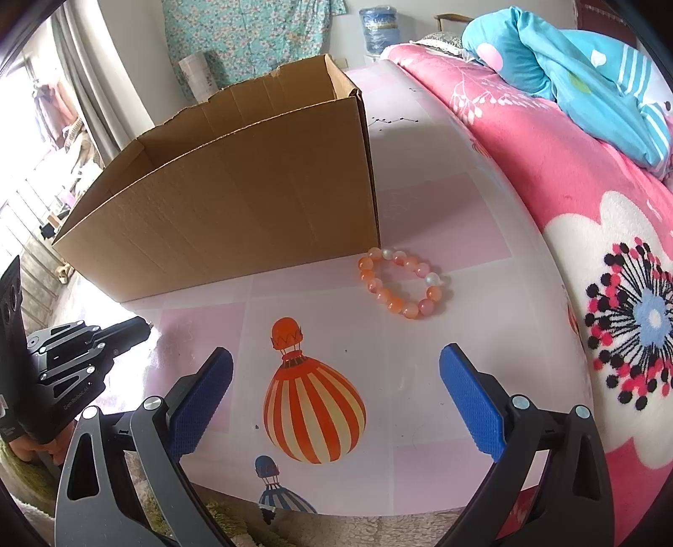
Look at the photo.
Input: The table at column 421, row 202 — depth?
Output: 196 millimetres.
